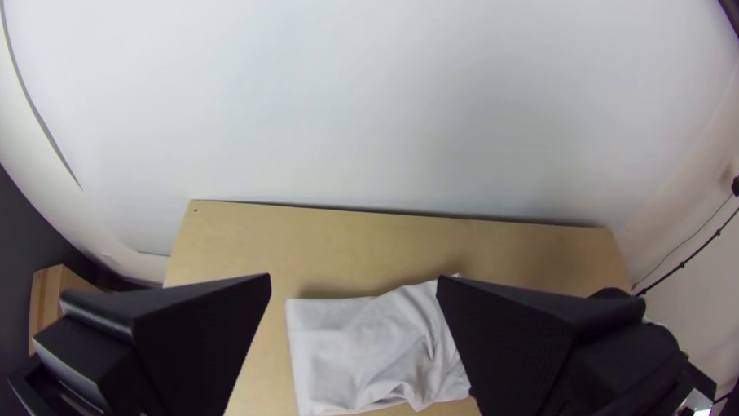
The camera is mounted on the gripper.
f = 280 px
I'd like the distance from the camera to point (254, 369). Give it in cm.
36.4cm
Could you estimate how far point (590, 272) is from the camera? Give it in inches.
22.5in
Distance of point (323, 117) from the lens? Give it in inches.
15.8in
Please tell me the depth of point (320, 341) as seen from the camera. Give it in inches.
15.9in
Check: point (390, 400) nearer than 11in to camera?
no
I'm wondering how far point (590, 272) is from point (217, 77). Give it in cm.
91.5cm
